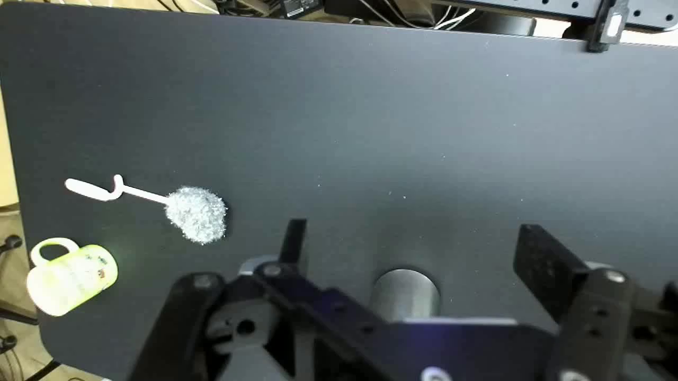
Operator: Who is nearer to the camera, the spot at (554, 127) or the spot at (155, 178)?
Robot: spot at (554, 127)
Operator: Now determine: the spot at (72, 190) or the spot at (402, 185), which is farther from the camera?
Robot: spot at (72, 190)
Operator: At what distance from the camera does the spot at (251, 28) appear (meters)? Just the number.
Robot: 0.512
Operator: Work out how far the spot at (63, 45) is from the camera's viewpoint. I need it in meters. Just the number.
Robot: 0.593
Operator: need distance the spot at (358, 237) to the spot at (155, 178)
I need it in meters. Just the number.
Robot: 0.337
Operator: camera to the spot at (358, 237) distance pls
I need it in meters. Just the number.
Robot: 0.555
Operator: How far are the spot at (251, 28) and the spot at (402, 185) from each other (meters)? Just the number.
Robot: 0.288
